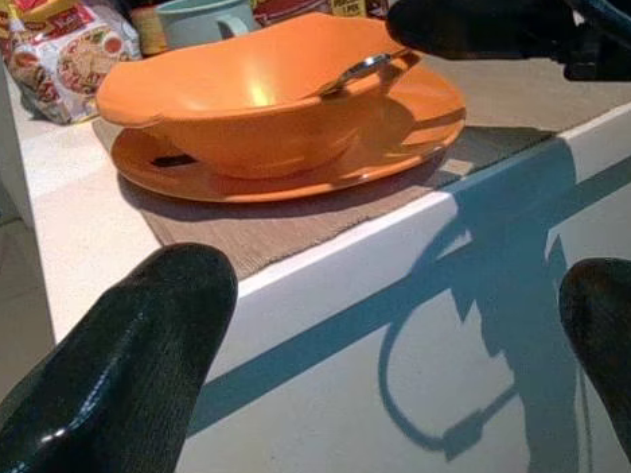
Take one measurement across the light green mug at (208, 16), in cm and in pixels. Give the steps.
Actual size: about 7.1 cm
Opposite edges: (163, 28), (249, 7)
Apparent size = sqrt((249 - 163)^2 + (28 - 7)^2) = 89 px
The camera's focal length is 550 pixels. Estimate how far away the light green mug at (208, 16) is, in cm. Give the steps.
Depth = focal length * actual size / apparent size = 550 * 7.1 / 89 = 43.9 cm
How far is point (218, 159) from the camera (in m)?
0.27
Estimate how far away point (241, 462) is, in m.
0.30
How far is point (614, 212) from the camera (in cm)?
39.3
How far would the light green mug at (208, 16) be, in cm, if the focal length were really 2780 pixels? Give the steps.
Depth = focal length * actual size / apparent size = 2780 * 7.1 / 89 = 221.8 cm
